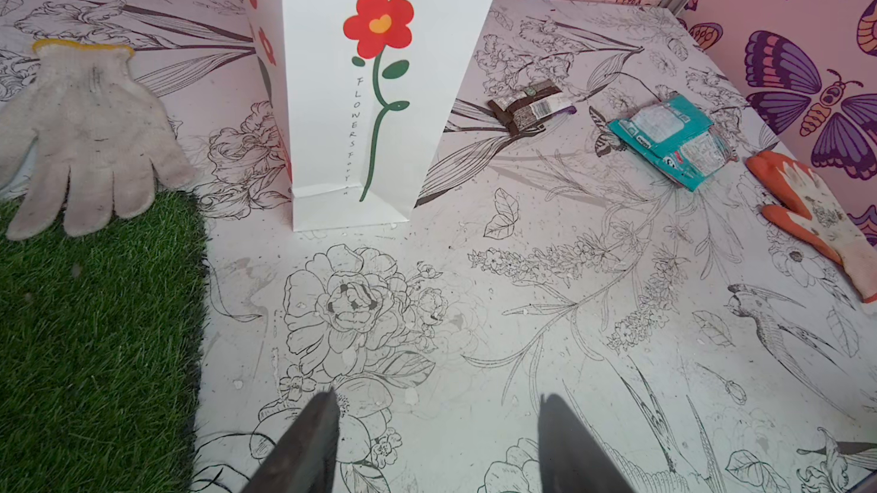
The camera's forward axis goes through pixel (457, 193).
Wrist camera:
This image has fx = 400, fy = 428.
What is the position of the white knit glove expressed in the camera frame? Axes: x right, y down, z forward. Answer in mm.
Answer:
(-309, -41, 341)
